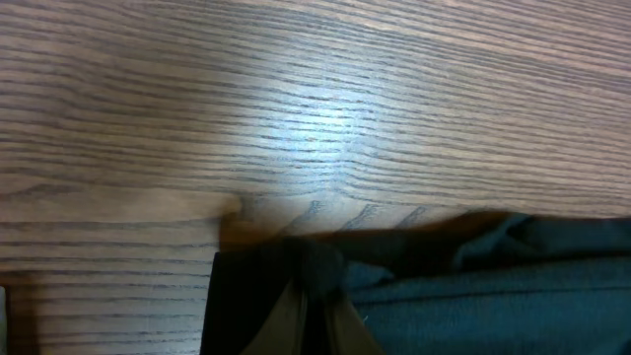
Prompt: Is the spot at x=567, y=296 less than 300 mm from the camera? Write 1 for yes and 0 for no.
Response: 1

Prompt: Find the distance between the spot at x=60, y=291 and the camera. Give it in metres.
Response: 0.144 m.

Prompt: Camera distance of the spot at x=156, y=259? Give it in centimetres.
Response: Its depth is about 15.2 cm.

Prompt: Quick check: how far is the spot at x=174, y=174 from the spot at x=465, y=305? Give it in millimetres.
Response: My estimate is 179 mm.

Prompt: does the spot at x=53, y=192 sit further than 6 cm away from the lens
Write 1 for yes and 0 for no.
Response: 1

